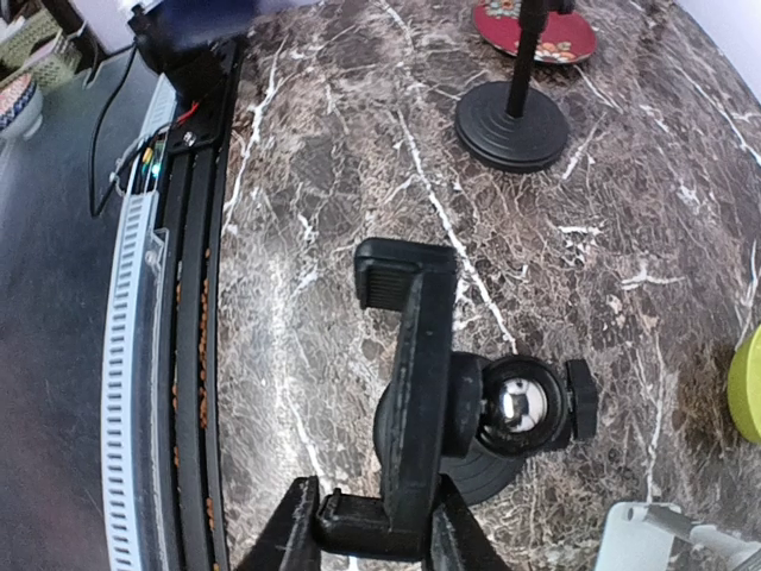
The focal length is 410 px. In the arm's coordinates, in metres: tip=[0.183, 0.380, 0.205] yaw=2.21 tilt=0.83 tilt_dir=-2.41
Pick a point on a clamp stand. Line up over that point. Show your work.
Clamp stand: pixel (519, 137)
Where the gripper would land: (398, 458)
Offset right in the picture: about 0.118 m
Offset up in the picture: about 0.263 m
Picture right, in the arm's axes = (cos(yaw), sin(yaw)) = (cos(2.21), sin(2.21)) = (-0.597, 0.803)
Picture up, in the arm's axes = (-sin(yaw), cos(yaw)) = (-0.803, -0.597)
Move = offset right * picture right + offset up * picture up = 0.118 * (-0.597, 0.803) + 0.263 * (-0.803, -0.597) = (-0.282, -0.062) m
Goal = tip + move = (0.183, 0.380) + (-0.282, -0.062) = (-0.099, 0.318) m
Distance to move = sqrt((-0.282)^2 + (-0.062)^2) = 0.289 m
Lined up before the move (within 0.02 m)? 0.289 >= 0.02, so no
